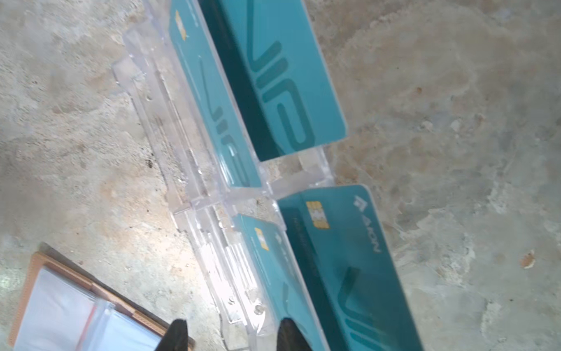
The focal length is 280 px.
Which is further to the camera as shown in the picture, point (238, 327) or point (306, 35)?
point (238, 327)

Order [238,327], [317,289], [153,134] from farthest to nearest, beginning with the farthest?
[238,327] > [153,134] > [317,289]

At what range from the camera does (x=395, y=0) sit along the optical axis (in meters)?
0.187

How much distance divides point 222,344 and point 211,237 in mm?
86

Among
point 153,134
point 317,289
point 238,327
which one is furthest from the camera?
point 238,327

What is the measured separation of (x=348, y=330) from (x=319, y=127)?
0.271ft

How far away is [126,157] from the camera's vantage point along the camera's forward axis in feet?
0.660

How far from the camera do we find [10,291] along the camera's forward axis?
0.220m

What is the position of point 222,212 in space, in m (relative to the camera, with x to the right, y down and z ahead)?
(-0.046, 0.027, 0.207)

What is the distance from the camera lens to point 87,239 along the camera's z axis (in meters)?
0.212

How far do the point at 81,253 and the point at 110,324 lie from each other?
0.207 feet

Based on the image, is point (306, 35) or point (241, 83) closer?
point (306, 35)

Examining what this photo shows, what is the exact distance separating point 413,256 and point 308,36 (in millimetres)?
175

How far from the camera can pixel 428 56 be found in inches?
7.57

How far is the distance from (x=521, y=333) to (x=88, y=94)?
347mm

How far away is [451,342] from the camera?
0.723ft

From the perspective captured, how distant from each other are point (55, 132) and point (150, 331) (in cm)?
17.7

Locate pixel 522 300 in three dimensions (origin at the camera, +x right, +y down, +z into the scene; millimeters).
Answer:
(154, 76, 215)

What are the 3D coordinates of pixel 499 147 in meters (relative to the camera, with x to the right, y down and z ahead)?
(0.131, -0.016, 0.201)

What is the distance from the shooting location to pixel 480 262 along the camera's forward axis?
0.212 metres

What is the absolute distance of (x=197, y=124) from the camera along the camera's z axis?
19.7cm

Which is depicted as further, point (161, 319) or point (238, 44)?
point (161, 319)

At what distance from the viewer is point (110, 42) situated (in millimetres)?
188
